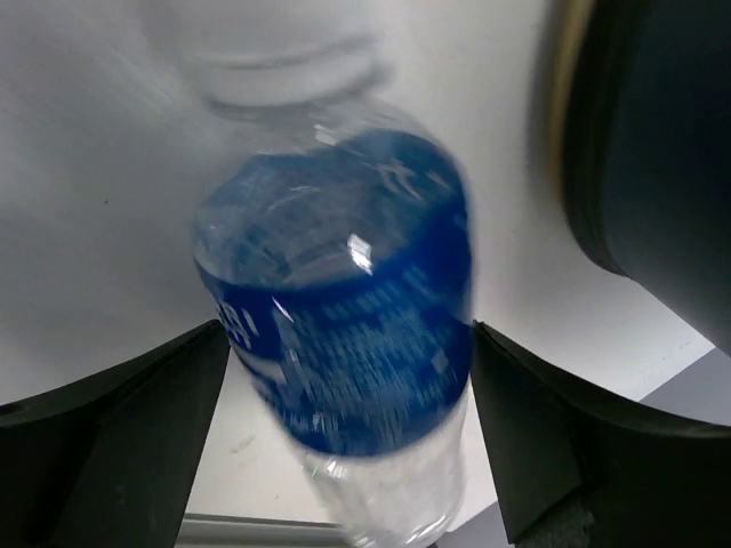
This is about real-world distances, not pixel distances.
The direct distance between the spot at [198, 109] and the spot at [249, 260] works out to 3.6 centimeters.
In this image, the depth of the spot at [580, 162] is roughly 13.8 centimeters.
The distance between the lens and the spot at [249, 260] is 10.6 centimeters.
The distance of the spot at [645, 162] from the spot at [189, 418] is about 13.8 centimeters.
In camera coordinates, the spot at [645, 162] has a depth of 11.7 centimeters.
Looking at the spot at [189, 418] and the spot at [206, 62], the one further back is the spot at [189, 418].
